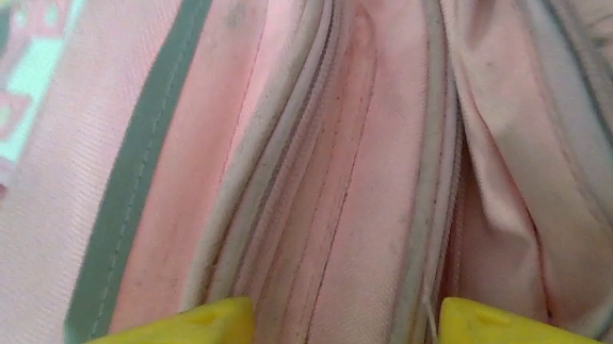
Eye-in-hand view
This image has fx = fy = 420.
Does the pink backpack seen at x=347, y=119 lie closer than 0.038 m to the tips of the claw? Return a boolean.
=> False
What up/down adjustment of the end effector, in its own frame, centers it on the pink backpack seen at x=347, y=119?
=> 0.032 m up
